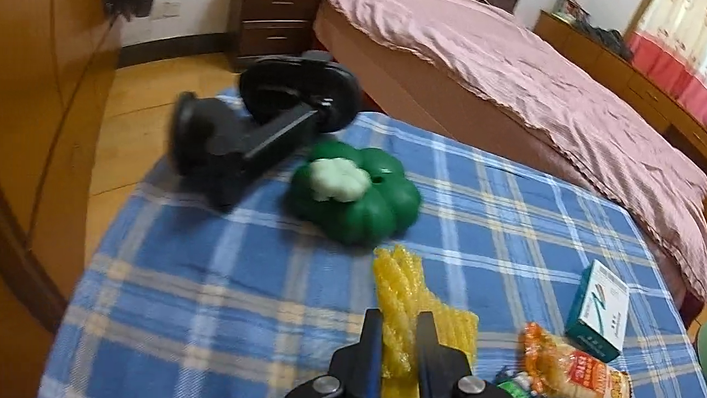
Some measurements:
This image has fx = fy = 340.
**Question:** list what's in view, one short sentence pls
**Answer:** A gripper holding something yellow, a green pumpkin-shaped object, a black device, a small box and packets on a cloth-covered table, with a bed and wooden furniture behind.

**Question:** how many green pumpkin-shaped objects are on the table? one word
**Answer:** One

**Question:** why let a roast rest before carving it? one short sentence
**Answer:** Resting lets the juices settle back into the meat so fewer run out when it's cut.

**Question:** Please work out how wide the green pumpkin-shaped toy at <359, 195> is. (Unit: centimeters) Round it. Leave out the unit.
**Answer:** 8

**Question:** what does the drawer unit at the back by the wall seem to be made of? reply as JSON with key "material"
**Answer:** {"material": "wood"}

